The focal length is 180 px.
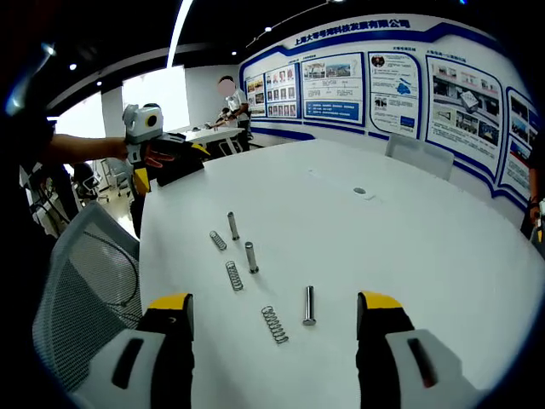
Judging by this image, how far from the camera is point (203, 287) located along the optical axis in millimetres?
248

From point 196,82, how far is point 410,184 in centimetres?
502.3

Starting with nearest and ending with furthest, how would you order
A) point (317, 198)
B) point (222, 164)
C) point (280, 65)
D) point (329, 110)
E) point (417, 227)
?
point (417, 227)
point (317, 198)
point (222, 164)
point (329, 110)
point (280, 65)

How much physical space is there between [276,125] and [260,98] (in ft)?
2.946

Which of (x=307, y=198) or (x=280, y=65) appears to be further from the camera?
(x=280, y=65)

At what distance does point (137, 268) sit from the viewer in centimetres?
29.7

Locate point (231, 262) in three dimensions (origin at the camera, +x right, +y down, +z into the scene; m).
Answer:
(-0.076, 0.089, 0.293)

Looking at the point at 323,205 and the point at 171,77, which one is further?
the point at 171,77

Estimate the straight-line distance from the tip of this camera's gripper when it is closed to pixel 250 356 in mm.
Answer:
120

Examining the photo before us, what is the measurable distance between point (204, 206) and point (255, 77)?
4.376 m

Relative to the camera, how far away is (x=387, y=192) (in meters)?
0.493

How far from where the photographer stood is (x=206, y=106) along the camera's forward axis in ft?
12.712

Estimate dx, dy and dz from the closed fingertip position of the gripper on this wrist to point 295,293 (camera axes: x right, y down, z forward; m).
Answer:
(0.024, 0.057, 0.112)

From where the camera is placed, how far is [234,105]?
2.489 m

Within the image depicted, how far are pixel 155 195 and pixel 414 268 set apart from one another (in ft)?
2.586

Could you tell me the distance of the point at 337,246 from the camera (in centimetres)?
31.4

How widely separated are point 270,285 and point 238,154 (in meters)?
0.822

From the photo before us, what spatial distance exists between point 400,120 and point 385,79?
0.537 meters

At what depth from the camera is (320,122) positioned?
2562 millimetres

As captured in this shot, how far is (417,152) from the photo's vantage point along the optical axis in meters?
0.720

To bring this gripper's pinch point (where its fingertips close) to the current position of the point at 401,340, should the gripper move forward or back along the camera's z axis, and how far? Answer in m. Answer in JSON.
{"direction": "back", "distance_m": 0.078}

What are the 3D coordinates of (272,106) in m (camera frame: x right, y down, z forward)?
(-0.060, -2.234, 3.377)

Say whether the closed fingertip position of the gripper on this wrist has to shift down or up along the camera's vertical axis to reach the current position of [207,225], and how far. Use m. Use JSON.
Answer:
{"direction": "up", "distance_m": 0.028}

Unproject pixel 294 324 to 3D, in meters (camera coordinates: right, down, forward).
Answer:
(0.024, 0.145, 0.196)

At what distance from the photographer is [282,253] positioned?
31.0 centimetres

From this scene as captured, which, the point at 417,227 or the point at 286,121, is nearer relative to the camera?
the point at 417,227

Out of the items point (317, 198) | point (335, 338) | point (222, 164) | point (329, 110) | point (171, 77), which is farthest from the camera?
point (171, 77)
